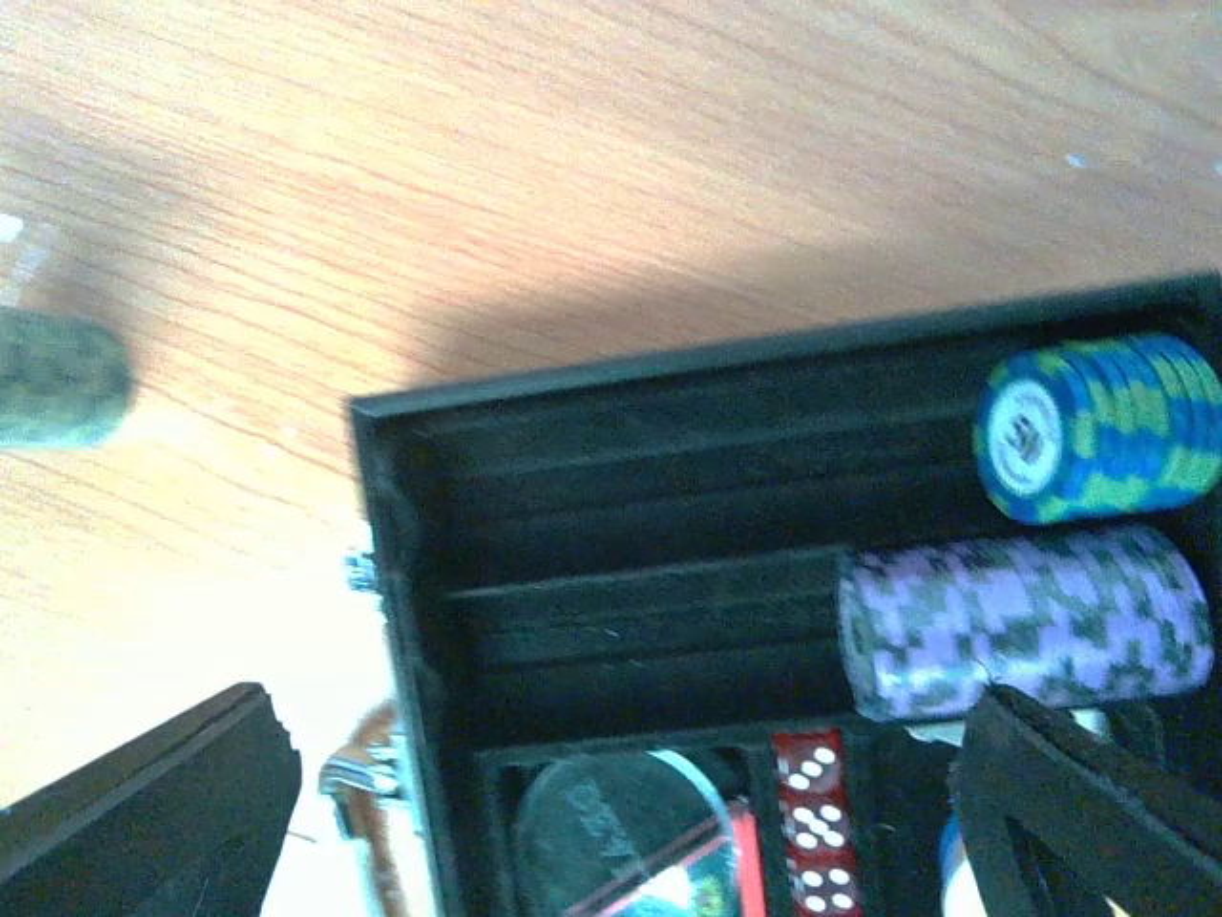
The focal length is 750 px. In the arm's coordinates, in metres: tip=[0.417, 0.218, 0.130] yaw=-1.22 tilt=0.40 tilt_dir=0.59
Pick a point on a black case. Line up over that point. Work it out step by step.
Black case: at (613, 539)
Where the gripper would land: (659, 568)
Gap right in the picture ≈ -0.013 m
Gap up in the picture ≈ 0.005 m
Picture right, in the arm's axes = (cos(yaw), sin(yaw)) = (cos(-1.22), sin(-1.22)) = (0.344, -0.939)
Picture up, in the arm's axes = (-sin(yaw), cos(yaw)) = (0.939, 0.344)
Move = gap right × picture right + gap up × picture up = -0.013 × (0.344, -0.939) + 0.005 × (0.939, 0.344) = (0.000, 0.014) m
New position = tip + move = (0.417, 0.218) + (0.000, 0.014) = (0.417, 0.232) m
Distance to move = √(0.000² + 0.014²) = 0.014 m
Lined up before the move (within 0.02 m)? 0.014 < 0.02, so yes
